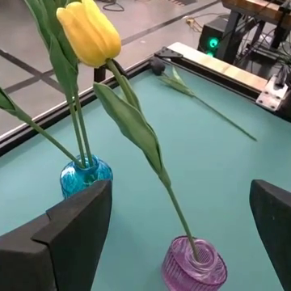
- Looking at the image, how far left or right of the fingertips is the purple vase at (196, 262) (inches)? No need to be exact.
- Right: 1 in.
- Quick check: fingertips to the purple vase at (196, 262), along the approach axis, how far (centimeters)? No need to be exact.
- 12 cm.
